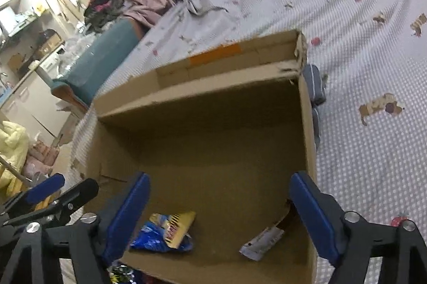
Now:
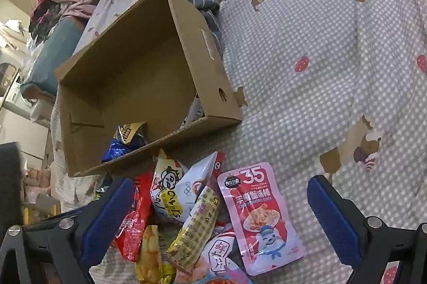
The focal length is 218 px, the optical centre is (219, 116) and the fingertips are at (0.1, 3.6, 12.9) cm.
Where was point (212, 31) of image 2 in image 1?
[315, 138]
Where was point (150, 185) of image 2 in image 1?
out of view
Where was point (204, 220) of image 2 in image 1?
out of view
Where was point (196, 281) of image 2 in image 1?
out of view
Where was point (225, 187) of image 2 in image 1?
out of view
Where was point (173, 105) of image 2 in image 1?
[241, 214]
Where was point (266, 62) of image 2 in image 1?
[362, 204]
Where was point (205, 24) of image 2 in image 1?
[312, 128]
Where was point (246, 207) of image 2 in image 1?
out of view
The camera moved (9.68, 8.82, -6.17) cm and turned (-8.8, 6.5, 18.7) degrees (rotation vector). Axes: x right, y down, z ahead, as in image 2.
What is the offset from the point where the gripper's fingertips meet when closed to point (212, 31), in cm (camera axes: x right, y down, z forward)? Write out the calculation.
Match in image 1: (315, 138)
Lens distortion: too large to triangulate
Estimated depth ≈ 33.3 cm
Right of the camera ≈ -1.2 cm
Down from the camera ≈ -13.7 cm
From the fingertips = (right, down, depth) − fingertips = (-1.2, -13.7, 33.3) − (0.1, 3.6, 12.9) = (-1.3, -17.3, 20.4) cm
Between the fingers? no
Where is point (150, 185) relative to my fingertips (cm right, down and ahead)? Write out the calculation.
Match in image 1: out of view, so can't triangulate
Estimated depth ≈ 21.9 cm
Right of the camera ≈ -7.5 cm
Down from the camera ≈ 7.5 cm
From the fingertips = (right, down, depth) − fingertips = (-7.5, 7.5, 21.9) − (0.1, 3.6, 12.9) = (-7.6, 3.9, 9.0) cm
Between the fingers? no
